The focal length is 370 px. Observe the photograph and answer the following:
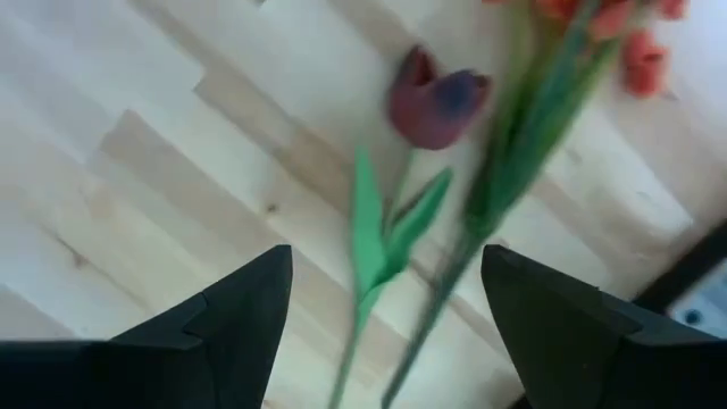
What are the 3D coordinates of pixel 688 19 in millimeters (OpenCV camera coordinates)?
(177, -97, 196)

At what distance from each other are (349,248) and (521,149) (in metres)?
0.109

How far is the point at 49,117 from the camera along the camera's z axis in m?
0.199

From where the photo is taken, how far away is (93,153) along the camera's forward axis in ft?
0.670

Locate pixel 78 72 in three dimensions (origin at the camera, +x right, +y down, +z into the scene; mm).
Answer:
(-151, -69, 195)

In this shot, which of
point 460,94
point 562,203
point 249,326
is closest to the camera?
point 249,326

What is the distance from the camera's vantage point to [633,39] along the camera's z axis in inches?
7.68

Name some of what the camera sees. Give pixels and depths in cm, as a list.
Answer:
- maroon tulip (437,102): 17.4 cm

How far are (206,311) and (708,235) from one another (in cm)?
28.8

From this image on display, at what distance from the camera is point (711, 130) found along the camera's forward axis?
209 mm

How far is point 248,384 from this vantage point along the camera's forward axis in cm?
7.2

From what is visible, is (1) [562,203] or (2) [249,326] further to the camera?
(1) [562,203]

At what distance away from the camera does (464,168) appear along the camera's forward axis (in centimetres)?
21.1

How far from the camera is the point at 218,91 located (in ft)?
0.652

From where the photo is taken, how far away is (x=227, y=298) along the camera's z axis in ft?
0.232

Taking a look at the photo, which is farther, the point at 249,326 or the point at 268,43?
the point at 268,43

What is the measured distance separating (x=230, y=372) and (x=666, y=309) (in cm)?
25.2

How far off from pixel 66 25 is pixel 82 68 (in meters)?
0.022
